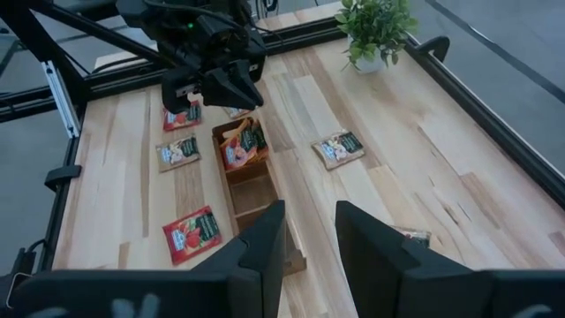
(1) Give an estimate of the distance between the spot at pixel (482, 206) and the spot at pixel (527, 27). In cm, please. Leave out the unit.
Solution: 254.4
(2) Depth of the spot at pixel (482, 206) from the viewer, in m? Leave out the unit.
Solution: 0.411
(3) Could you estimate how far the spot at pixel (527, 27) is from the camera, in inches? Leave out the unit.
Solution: 84.0
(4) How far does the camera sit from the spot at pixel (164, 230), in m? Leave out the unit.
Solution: 0.431
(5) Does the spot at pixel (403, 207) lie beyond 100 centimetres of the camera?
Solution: no
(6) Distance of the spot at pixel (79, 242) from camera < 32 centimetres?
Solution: no
